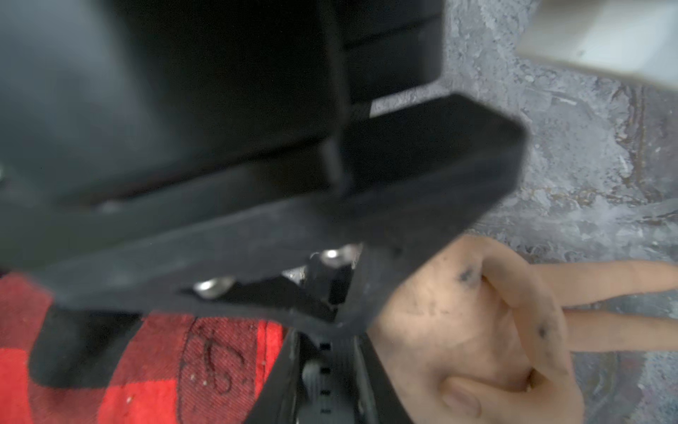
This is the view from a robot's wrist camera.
How far is the point at 605,162 beyond the point at 543,400 as seen from the camera?
4.4cm
How far is the point at 513,399 beyond the point at 357,343 as seen from the camera?
2.5cm
How far is the point at 384,361 beyond the point at 365,367 as seen from the camera?
3.9cm
What is the depth value of the point at 539,331?
10.0cm
